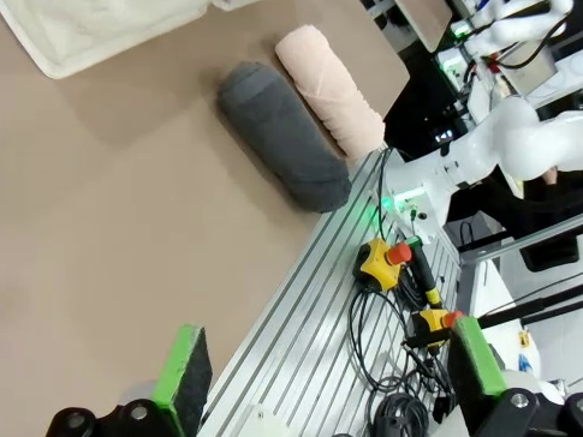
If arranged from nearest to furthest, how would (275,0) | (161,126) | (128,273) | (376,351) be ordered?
(128,273) < (161,126) < (275,0) < (376,351)

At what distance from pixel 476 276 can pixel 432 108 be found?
1.06m

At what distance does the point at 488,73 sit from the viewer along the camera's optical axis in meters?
2.38

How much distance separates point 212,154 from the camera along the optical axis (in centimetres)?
47.6

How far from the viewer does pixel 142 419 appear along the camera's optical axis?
92 millimetres

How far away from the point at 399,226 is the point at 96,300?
79.3 centimetres

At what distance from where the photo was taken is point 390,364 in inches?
31.58

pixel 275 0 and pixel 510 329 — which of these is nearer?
pixel 275 0

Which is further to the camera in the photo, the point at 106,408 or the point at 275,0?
the point at 275,0

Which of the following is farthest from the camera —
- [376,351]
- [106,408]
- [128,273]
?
[376,351]

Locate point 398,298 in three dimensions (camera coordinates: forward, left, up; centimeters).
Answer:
(90.0, -22.6, -17.1)

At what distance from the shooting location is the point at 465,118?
2.01m

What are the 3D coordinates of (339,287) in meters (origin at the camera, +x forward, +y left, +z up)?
(0.787, -0.087, -0.126)

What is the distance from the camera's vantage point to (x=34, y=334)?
10.95 inches

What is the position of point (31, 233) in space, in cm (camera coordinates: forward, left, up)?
(30.3, 20.6, -1.2)

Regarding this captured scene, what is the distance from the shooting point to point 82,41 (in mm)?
342

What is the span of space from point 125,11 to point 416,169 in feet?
2.61

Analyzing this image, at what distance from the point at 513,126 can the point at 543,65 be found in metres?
2.67

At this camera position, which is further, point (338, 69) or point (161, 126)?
point (338, 69)

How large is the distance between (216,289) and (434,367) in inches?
25.28

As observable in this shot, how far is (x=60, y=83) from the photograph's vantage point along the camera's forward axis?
1.185ft

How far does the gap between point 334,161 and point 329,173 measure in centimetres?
1.7

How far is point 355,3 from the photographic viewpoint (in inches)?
38.81
